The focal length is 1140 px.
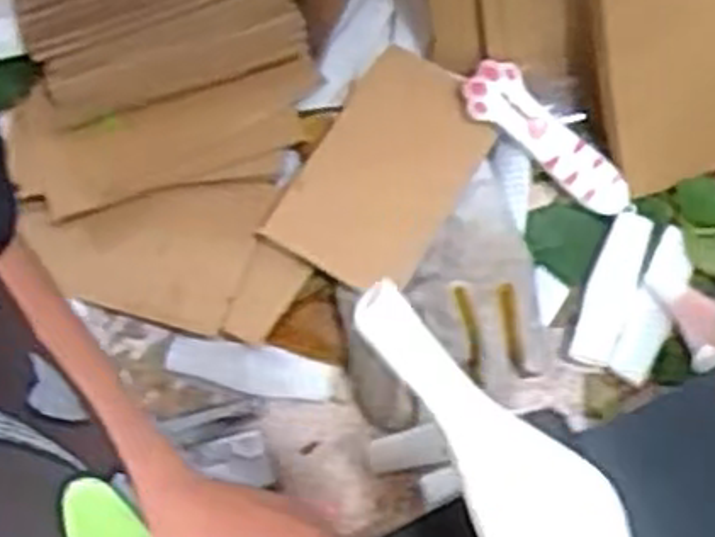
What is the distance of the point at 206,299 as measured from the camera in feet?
1.964

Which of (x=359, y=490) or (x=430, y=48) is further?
(x=430, y=48)

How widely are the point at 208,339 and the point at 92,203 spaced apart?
3.77 inches

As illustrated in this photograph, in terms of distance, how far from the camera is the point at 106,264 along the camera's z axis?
2.011 ft

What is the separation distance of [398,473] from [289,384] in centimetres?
7.3

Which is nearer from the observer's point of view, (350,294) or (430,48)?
(350,294)

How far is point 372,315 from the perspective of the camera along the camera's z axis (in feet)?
0.824

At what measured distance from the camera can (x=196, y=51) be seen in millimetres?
636

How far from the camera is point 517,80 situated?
0.620 metres

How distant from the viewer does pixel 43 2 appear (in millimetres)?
637

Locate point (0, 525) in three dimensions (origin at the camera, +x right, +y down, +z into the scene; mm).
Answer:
(-80, 58, 264)

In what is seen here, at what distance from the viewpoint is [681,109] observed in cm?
62.7

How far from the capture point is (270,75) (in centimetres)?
63.9

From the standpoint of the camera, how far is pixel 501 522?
0.254m

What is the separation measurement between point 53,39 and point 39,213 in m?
0.096

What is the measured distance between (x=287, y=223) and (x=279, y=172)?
0.033 meters

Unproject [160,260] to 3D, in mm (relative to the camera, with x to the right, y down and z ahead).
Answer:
(-102, -4, 606)

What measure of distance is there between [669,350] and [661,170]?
109 mm

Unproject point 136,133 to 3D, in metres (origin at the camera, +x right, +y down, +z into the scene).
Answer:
(-0.118, -0.073, 0.627)

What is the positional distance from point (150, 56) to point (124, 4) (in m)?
0.033
